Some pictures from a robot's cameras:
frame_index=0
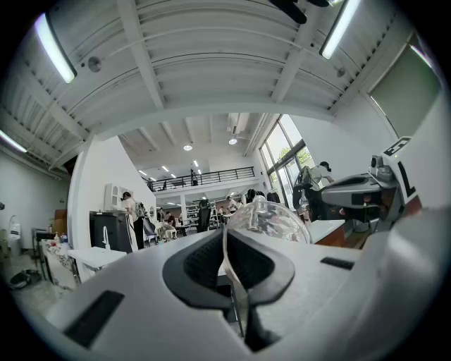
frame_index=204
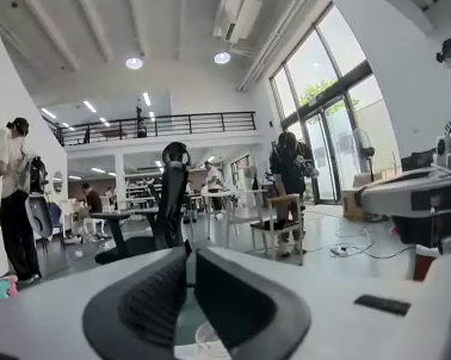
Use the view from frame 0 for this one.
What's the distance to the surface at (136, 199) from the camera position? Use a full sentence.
Along the camera's viewing axis, the surface at (136, 199) is 10.5 feet out.
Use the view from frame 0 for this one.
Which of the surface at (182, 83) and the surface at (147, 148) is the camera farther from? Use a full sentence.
Between the surface at (182, 83) and the surface at (147, 148), the object deeper in the scene is the surface at (147, 148).
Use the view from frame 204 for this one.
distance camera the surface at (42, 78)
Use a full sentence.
The surface at (42, 78) is at a depth of 13.0 feet.
